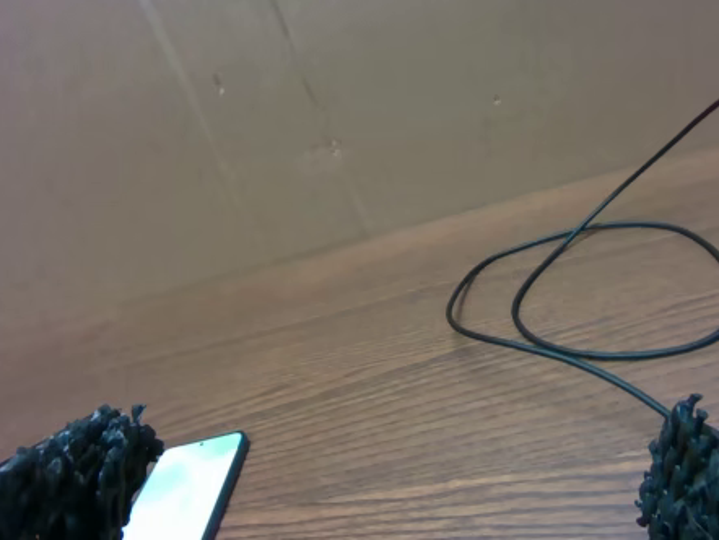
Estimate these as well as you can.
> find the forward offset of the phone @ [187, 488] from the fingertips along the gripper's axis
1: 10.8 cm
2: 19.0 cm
2
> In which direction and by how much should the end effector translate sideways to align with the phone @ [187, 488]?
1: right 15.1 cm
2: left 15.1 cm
2
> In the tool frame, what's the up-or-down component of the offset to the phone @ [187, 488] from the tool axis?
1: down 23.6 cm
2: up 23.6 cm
1
